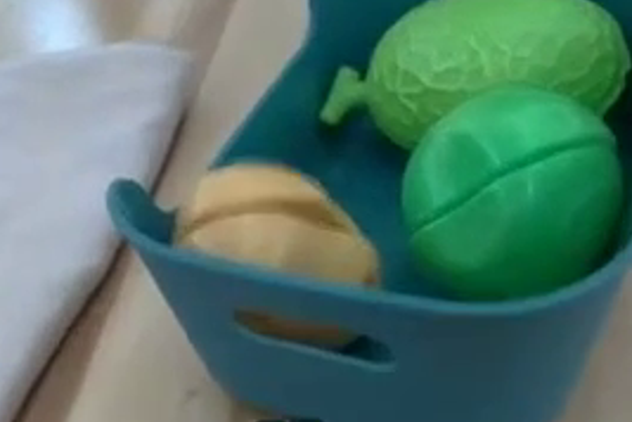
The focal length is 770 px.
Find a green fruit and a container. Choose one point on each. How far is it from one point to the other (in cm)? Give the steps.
Green fruit: at (498, 34), depth ≈ 20.2 cm
Container: at (450, 382), depth ≈ 13.9 cm
Offset across the image ≈ 9.3 cm
Depth offset = 20.2 − 13.9 = 6.3 cm
Distance = √(offset across the image² + depth offset²) = √(9.3² + 6.3²) = 11.2 cm
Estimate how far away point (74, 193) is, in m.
0.253
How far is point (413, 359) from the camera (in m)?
0.137
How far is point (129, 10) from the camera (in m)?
0.368
